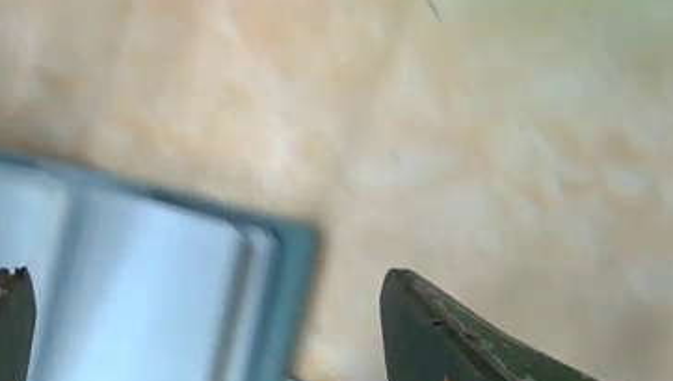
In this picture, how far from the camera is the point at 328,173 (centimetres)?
Approx. 22.4 centimetres
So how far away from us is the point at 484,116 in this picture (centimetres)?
Approx. 20.9 centimetres
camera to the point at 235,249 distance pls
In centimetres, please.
Approx. 21.9 centimetres
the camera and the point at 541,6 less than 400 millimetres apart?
Yes
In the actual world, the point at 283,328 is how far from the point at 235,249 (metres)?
Approx. 0.025 metres
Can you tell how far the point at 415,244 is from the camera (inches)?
Approx. 8.4 inches
